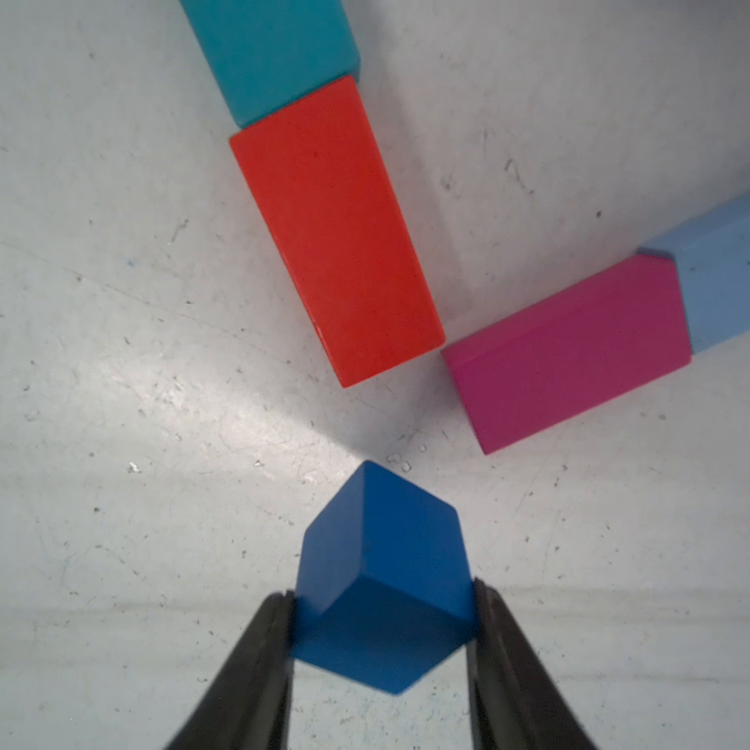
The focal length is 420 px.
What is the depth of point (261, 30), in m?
0.085
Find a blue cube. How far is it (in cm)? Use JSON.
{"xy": [382, 558], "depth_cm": 8.1}
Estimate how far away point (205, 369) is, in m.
0.122
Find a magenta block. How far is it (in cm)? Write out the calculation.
Position in the image: (569, 350)
Opposite edges: (462, 402), (682, 300)
Size in pixels = √((682 - 462)² + (402 - 300)²) = 242 px
Physical size ≈ 6.1 cm
Distance from the camera = focal length × physical size / size in pixels = 420 × 6.1 / 242 = 10.6 cm
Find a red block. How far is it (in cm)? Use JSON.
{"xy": [335, 234], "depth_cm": 9.8}
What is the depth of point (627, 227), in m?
0.116
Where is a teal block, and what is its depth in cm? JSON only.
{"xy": [277, 51], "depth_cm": 8.7}
